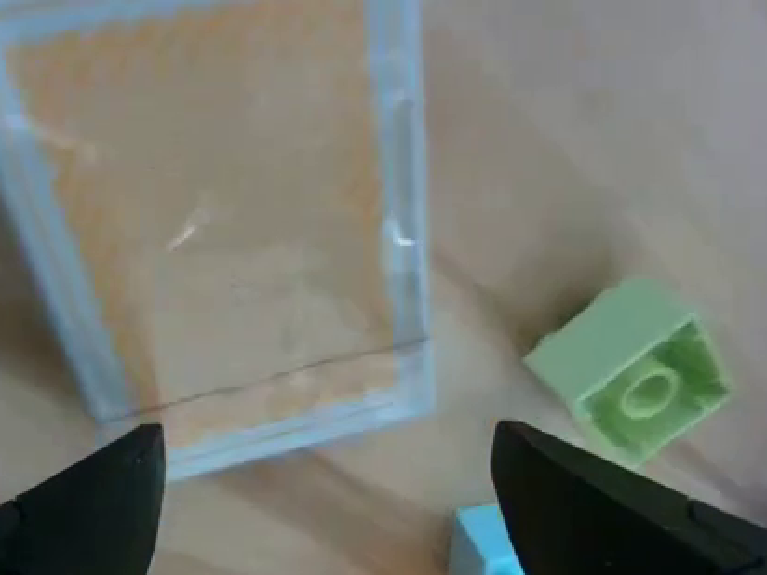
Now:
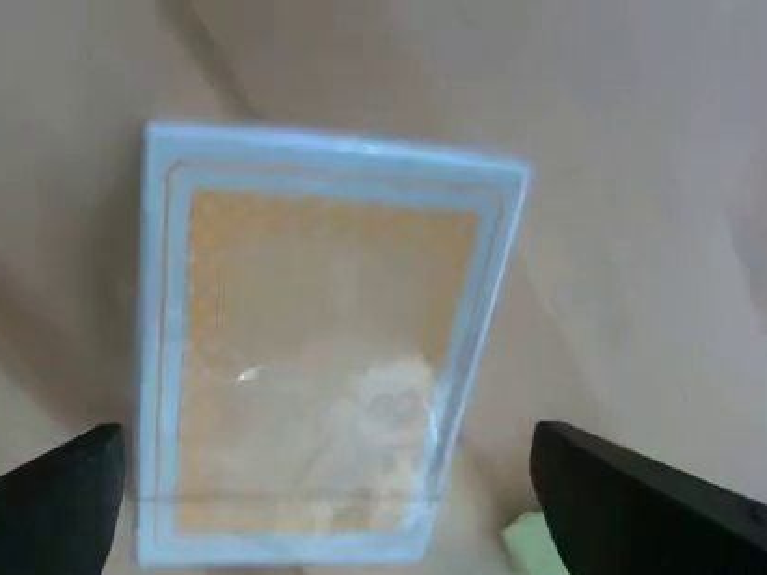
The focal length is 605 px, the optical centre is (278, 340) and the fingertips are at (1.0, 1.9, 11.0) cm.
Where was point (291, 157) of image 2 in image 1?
out of view
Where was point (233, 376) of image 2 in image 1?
[145, 260]
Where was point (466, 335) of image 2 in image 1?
[396, 140]
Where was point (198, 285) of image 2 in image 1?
[60, 164]
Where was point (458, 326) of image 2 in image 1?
[382, 131]
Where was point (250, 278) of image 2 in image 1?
[118, 138]
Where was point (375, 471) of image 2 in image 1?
[348, 328]
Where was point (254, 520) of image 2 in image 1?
[237, 413]
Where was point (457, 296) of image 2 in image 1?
[367, 93]
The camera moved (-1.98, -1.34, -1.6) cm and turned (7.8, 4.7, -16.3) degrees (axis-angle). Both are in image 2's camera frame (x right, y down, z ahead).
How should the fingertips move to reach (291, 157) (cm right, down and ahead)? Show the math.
Same point in image 1: out of view, so can't triangulate
Estimated depth: about 10.0 cm
Right of the camera = (x - centre x) * depth / focal length = (291 - 278) * 10.0 / 605 = 0.2 cm
Down from the camera = (y - centre y) * depth / focal length = (157 - 340) * 10.0 / 605 = -3.0 cm
Offset = (right, down, depth) - fingertips = (0.2, -3.0, 10.0) - (1.0, 1.9, 11.0) = (-0.8, -4.9, -1.0) cm
Between the fingers? no
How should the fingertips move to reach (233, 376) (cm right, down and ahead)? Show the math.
Same point in image 1: (145, 260)
Lens distortion: small
With the camera's turn undone = (145, 260) rotated by (-7.8, -4.7, 16.3) degrees = (111, 300)
Shift in x = 111 - 233 = -122 px
Pixels from centre = 111 - 278 = -167 px
Depth = (focal length * move right - pixels from centre * move ahead) / shift = (605 * (-1.98) - (-167) * (-1.6)) / (-122) = (-1197.9 - 267.2) / (-122) = -1465.1 / (-122) = 12.0 cm
Right of the camera = (x - centre x) * depth / focal length = (233 - 278) * 12.0 / 605 = -0.9 cm
Down from the camera = (y - centre y) * depth / focal length = (376 - 340) * 12.0 / 605 = 0.7 cm
Offset = (right, down, depth) - fingertips = (-0.9, 0.7, 12.0) - (1.0, 1.9, 11.0) = (-1.9, -1.2, 1.0) cm
Between the fingers? maybe
